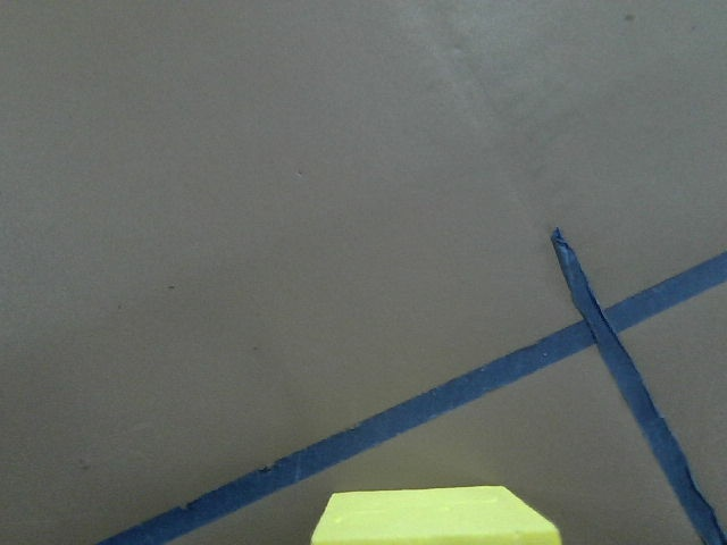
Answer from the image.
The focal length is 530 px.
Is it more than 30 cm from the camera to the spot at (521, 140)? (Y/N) N.
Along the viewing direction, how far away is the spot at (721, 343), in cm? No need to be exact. 19 cm.
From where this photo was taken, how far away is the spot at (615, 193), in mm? 196 mm.
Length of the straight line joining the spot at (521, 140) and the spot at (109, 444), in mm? 189 mm.
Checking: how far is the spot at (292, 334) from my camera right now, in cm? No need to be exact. 19 cm.
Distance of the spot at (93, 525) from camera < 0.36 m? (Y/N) Y.
